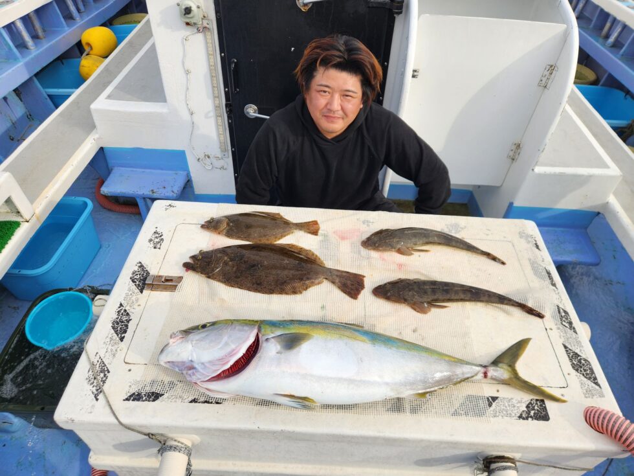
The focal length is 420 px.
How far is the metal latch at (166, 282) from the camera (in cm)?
113.6
